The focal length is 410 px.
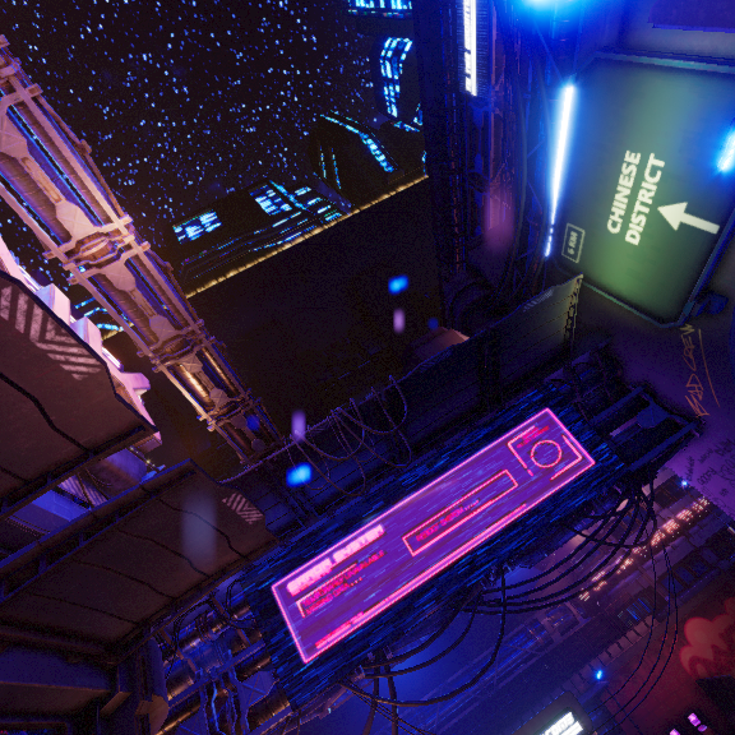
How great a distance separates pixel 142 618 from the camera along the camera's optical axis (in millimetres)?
8796

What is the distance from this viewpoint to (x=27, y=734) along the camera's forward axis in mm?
7028

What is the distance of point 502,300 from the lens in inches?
916

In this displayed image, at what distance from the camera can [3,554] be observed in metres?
8.24

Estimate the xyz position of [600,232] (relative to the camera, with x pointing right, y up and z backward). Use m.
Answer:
(8.38, 4.86, -14.98)

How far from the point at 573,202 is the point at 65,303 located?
17425 mm

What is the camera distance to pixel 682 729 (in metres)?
26.2

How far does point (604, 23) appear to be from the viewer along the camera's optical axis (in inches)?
459

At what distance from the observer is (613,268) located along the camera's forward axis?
15287 mm

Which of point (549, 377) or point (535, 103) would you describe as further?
point (535, 103)

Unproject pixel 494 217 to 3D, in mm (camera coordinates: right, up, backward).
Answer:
(13825, 16419, -45100)

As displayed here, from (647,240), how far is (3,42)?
62.7ft

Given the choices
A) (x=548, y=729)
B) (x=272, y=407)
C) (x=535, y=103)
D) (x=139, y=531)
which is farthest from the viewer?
(x=272, y=407)

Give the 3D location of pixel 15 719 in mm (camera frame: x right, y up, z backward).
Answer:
(-6002, -5993, -6804)

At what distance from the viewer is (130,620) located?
28.4ft

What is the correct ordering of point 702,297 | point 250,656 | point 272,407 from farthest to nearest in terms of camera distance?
point 272,407
point 250,656
point 702,297

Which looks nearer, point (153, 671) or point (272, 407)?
point (153, 671)

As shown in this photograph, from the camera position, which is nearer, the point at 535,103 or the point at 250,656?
the point at 250,656

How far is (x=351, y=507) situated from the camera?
1524cm

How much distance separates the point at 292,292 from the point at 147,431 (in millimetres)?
72689

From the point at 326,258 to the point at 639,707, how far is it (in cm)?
7105

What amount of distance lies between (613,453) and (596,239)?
315 inches

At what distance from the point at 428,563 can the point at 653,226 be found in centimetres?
1329
